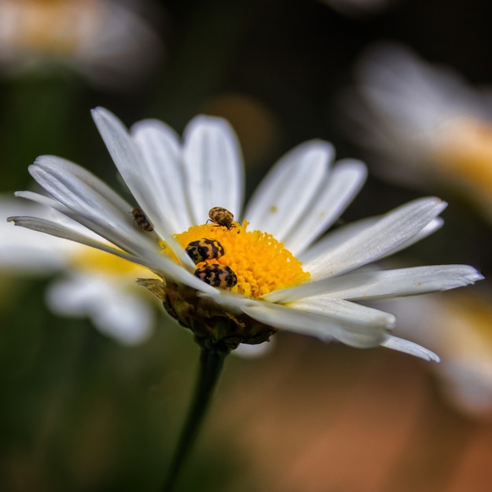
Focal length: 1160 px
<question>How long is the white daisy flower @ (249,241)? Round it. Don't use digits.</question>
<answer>four centimetres</answer>
